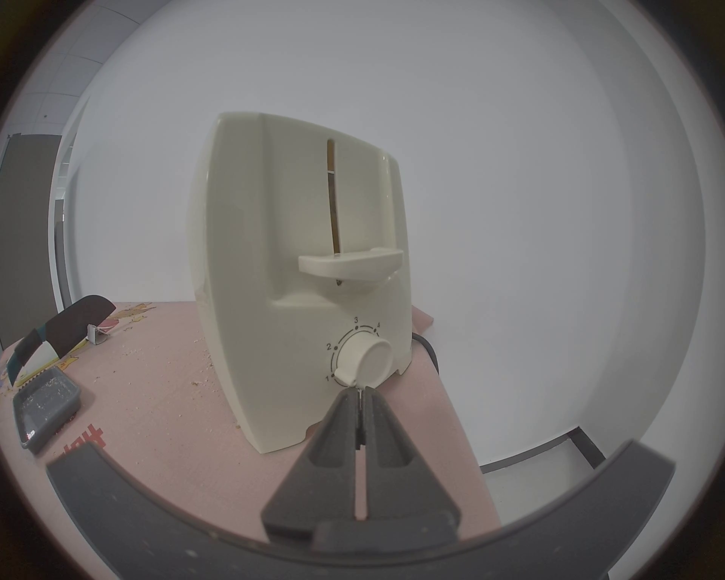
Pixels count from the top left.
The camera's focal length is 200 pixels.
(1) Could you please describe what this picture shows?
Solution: A cream-coloured appliance with a lever and a numbered dial stands on a pink surface against a white wall, with dark gripper jaws in front of it.
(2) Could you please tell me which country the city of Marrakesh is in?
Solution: Morocco
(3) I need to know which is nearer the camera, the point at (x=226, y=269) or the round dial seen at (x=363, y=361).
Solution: point at (x=226, y=269)
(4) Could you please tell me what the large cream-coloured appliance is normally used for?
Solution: Toasting bread
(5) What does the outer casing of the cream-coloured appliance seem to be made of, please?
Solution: Plastic
